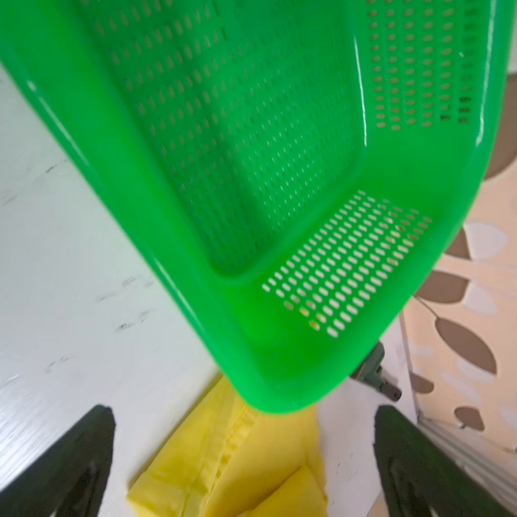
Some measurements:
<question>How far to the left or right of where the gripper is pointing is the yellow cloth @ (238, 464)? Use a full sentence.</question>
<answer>I need to move sideways to line up with the yellow cloth @ (238, 464), and the move is 0.2 in to the left.</answer>
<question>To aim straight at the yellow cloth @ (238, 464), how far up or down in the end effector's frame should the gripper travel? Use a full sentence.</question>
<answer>The gripper's vertical error to the yellow cloth @ (238, 464), expressed in its own frame, is 8.9 in down.</answer>
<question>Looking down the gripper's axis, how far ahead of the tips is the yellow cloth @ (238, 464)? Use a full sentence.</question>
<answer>Counting only the direction the gripper points, the yellow cloth @ (238, 464) is ahead of the jaw tips by 4.6 in.</answer>
